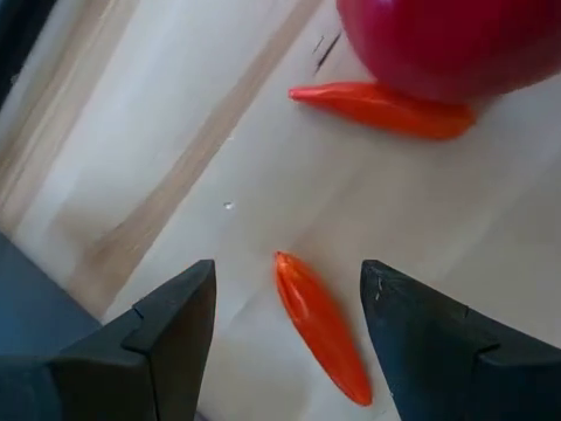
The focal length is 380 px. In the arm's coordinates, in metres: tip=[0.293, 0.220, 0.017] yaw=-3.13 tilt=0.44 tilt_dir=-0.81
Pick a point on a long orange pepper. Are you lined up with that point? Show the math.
Long orange pepper: at (311, 308)
Going straight down, the gripper lands at: (305, 269)
Error right in the image: about 0.003 m
Error up in the image: about -0.013 m
Image right, in the arm's axes = (cos(yaw), sin(yaw)) = (cos(-3.13), sin(-3.13)) = (-1.000, -0.012)
Image up, in the arm's axes = (-sin(yaw), cos(yaw)) = (0.012, -1.000)
Move = error right * image right + error up * image up = 0.003 * (-1.000, -0.012) + (-0.013) * (0.012, -1.000) = (-0.003, 0.013) m
New position = tip + move = (0.293, 0.220) + (-0.003, 0.013) = (0.290, 0.233) m
Length of the move = sqrt((-0.003)^2 + 0.013^2) = 0.013 m
Lined up (within 0.02 m)? 0.013 < 0.02, so yes
